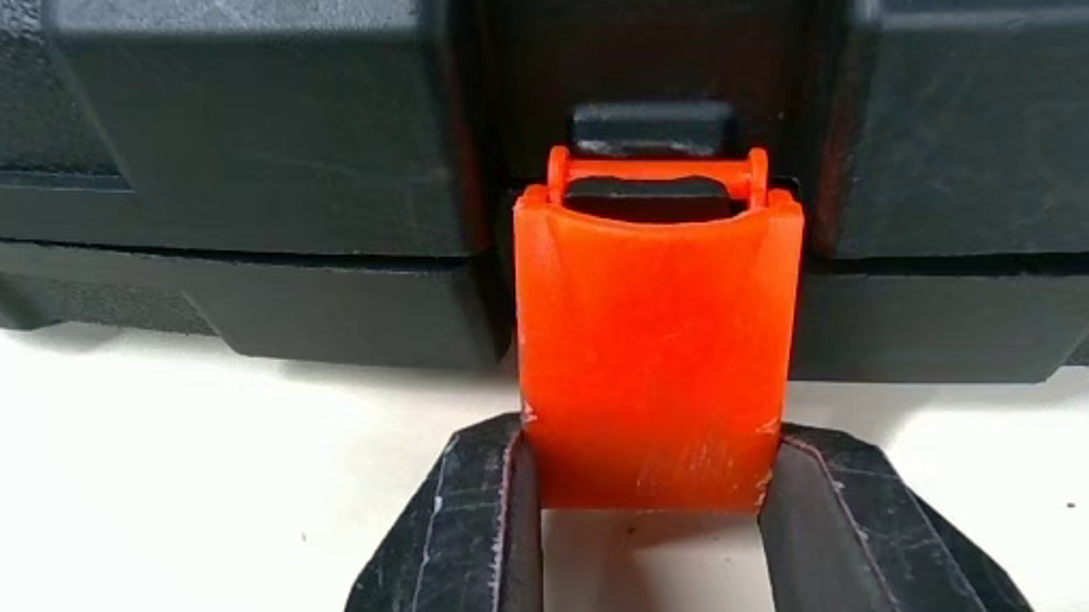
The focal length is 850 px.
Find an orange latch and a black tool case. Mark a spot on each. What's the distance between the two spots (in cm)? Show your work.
Orange latch: at (651, 326), depth ~ 8.5 cm
Black tool case: at (262, 129), depth ~ 7.4 cm
Difference in the image plane ~ 3.9 cm
Depth difference = 8.5 - 7.4 = 1.1 cm
Straight-line distance = sqrt(difference in the image plane**2 + depth difference**2) = sqrt(3.9**2 + 1.1**2) = 4.1 cm
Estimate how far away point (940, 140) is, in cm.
7.2
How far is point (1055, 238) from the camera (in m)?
0.08
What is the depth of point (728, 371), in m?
0.09
